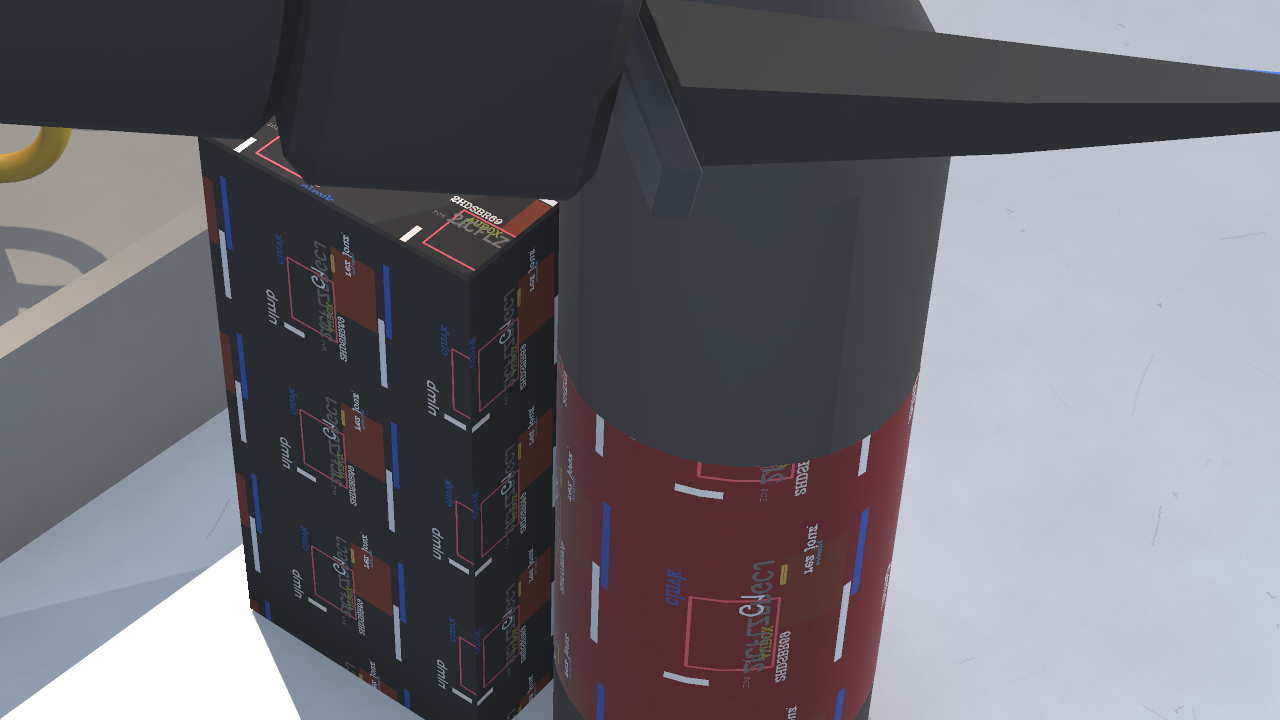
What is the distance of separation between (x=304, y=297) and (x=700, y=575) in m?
0.123

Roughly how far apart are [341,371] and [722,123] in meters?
0.288

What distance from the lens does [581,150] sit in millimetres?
383

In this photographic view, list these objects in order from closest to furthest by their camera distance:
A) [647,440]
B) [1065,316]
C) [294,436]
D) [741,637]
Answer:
[647,440] → [741,637] → [294,436] → [1065,316]

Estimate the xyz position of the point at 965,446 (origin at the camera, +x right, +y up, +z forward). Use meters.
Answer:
(0.103, -0.027, 0.814)

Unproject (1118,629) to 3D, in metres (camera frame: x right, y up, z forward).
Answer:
(0.142, -0.080, 0.760)

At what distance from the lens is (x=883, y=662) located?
0.748m

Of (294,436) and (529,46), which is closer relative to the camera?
(529,46)

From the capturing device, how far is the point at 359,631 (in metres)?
0.722

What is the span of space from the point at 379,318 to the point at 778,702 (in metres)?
0.140

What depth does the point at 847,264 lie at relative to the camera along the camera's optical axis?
551 mm

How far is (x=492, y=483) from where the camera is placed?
65.2 centimetres

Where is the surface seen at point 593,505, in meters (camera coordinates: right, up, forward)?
(-0.011, -0.035, 0.621)

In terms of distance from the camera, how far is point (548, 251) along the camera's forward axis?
2.041 ft

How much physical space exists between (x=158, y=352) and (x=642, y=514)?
0.225 m

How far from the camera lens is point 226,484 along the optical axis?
79.1 centimetres

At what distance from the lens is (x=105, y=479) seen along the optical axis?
78.5cm

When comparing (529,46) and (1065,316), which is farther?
(1065,316)

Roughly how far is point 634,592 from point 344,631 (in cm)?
13.0

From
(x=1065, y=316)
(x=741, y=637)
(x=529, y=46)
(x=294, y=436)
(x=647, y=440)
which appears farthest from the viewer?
(x=1065, y=316)

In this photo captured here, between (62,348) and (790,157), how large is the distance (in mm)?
400

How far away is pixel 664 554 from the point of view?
2.012 ft
